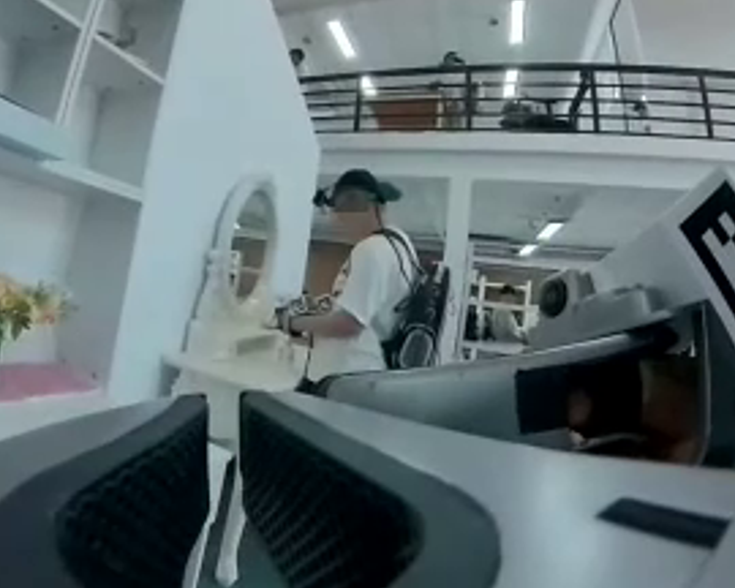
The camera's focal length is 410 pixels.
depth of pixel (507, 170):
424.1 cm
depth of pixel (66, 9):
60.2 cm
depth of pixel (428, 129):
450.9 cm
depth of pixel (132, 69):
78.3 cm
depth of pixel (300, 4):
450.1 cm
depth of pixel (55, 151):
54.0 cm
